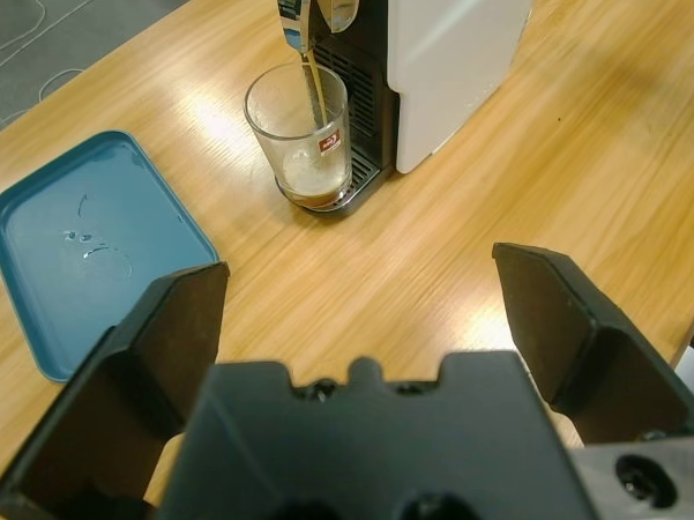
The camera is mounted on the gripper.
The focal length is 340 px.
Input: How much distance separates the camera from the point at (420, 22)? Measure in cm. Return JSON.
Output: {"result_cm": 22.0}
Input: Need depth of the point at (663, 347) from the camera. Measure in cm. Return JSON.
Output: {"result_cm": 25.6}
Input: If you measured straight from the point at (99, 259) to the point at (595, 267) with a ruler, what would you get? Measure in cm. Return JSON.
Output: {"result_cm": 45.0}
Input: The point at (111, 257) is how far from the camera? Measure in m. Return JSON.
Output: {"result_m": 0.333}
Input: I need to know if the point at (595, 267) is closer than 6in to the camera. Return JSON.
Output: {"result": false}
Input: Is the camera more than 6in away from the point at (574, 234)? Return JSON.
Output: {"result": true}
